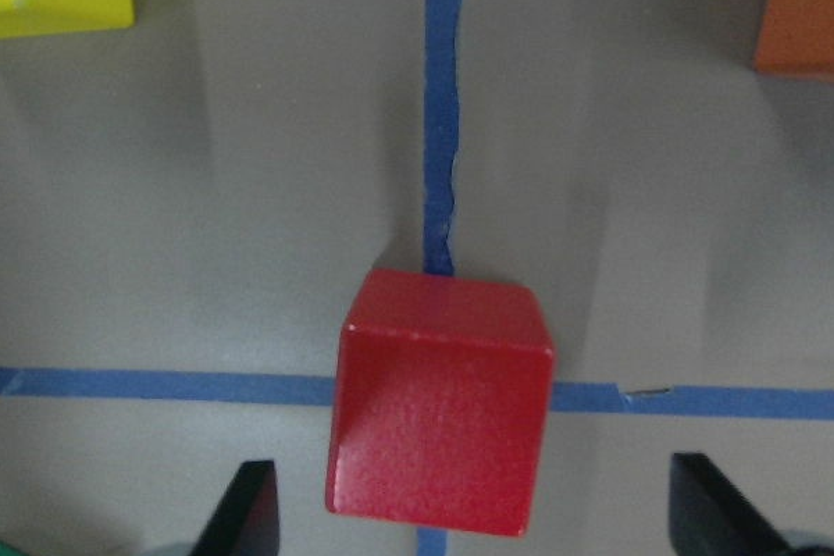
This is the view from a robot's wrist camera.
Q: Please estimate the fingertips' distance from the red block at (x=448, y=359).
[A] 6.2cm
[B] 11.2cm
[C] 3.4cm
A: [C] 3.4cm
